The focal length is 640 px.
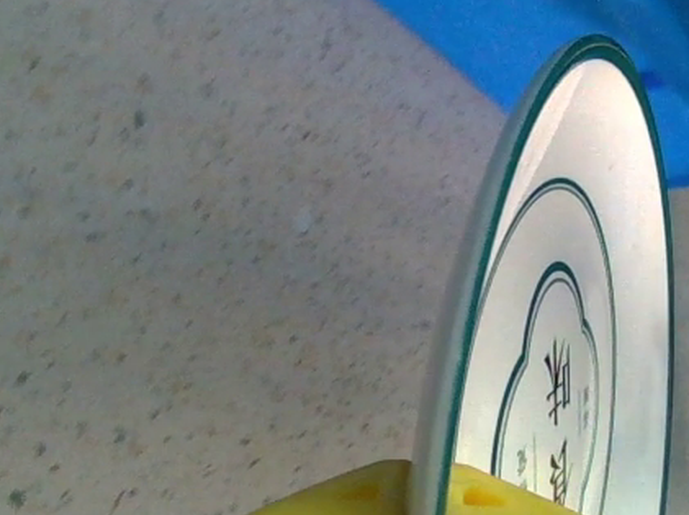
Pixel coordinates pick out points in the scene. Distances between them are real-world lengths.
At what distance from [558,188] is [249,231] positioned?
0.109 metres

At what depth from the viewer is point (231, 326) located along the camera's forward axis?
8.04 inches

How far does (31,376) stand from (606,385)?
0.154 metres

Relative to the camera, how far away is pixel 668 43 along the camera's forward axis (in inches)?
8.96

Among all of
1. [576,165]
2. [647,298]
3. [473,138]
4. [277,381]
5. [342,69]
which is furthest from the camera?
[473,138]

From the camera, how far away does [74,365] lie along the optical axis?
6.79 inches

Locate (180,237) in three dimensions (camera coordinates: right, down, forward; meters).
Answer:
(-0.048, -0.006, 0.196)

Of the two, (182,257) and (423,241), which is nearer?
(182,257)

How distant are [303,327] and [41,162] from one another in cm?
9.5

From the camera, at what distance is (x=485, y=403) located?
0.363ft

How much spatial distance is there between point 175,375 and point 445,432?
0.448ft

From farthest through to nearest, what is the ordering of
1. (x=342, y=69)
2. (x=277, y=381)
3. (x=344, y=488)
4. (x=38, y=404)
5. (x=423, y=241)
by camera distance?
(x=423, y=241) → (x=342, y=69) → (x=277, y=381) → (x=38, y=404) → (x=344, y=488)

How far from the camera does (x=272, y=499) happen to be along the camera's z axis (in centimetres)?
20.7

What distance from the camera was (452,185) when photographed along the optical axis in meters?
0.287

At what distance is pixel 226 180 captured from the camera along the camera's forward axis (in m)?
0.209

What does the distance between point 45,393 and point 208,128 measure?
3.56 inches

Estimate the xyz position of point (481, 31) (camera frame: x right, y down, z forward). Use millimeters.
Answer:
(57, -94, 261)

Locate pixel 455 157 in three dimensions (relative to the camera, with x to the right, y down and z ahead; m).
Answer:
(0.051, -0.046, 0.290)

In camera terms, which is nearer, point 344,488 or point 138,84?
point 344,488

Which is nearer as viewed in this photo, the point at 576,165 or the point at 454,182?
the point at 576,165

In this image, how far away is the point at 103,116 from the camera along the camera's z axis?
0.185 metres

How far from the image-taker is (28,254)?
0.169 metres

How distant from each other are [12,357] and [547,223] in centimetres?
13.2
